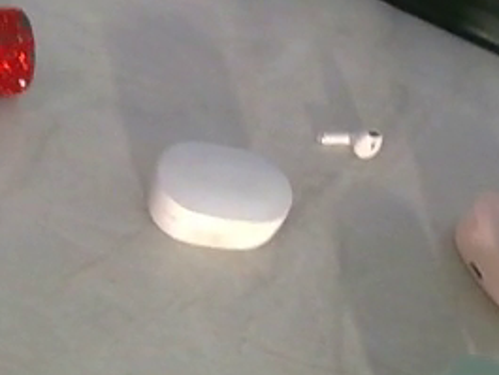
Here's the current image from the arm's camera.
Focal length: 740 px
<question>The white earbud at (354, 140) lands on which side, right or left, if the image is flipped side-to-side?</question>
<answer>left</answer>
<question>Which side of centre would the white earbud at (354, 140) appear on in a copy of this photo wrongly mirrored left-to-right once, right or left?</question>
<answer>left</answer>
